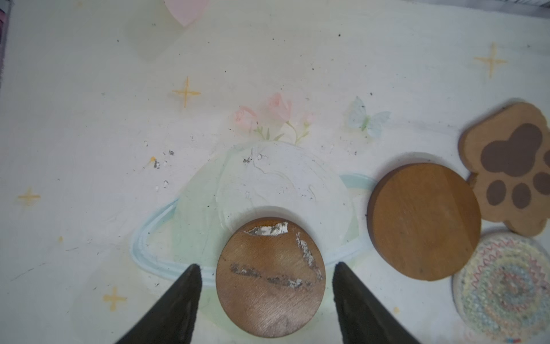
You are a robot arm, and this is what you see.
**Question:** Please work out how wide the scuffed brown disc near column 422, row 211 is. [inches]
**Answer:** About 4.5 inches.

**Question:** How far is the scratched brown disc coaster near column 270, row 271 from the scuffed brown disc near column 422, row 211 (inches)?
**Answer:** I'd say 6.4 inches.

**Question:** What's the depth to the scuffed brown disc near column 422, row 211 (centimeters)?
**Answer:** The camera is 19.3 centimeters from the scuffed brown disc near column 422, row 211.

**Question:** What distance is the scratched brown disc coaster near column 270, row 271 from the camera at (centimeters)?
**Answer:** That's 19.3 centimeters.

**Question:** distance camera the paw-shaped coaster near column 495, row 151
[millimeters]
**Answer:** Estimated at 199 millimeters.

